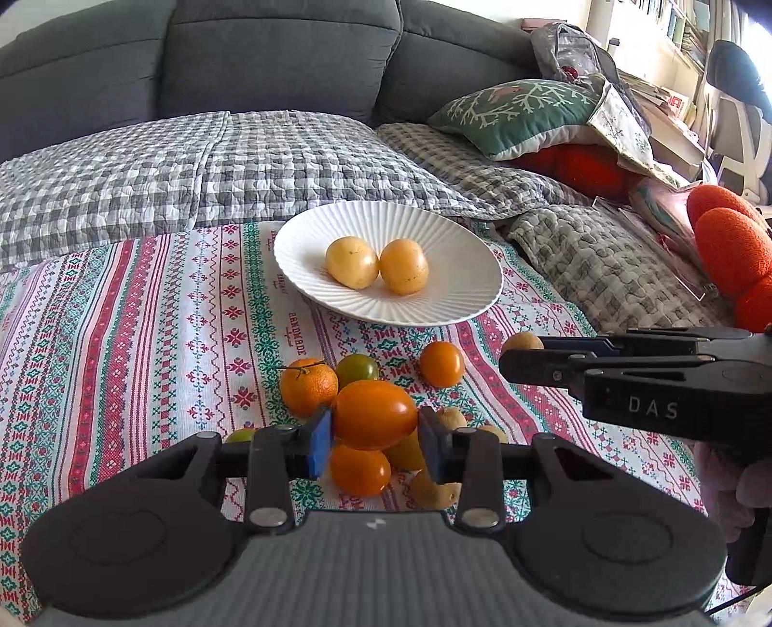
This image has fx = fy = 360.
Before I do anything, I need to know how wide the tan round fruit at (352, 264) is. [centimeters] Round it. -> About 5 cm
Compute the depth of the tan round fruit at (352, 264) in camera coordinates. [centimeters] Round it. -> About 30 cm
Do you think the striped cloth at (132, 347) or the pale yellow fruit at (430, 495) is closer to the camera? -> The pale yellow fruit
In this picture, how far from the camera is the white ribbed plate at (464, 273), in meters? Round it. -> About 0.34 m
